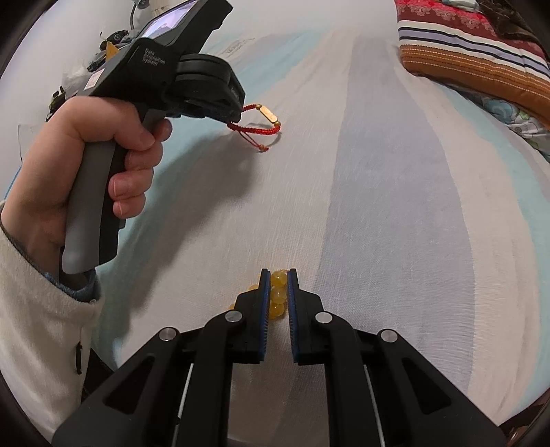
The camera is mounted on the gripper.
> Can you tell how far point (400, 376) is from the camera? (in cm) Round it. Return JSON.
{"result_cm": 4}
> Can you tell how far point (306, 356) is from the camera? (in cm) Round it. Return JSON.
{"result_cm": 6}
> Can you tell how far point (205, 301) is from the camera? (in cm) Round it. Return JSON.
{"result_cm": 14}
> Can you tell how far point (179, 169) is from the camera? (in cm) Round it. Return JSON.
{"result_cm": 23}
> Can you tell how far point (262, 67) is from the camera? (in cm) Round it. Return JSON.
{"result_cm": 48}
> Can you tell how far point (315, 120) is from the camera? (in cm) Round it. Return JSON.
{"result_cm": 26}
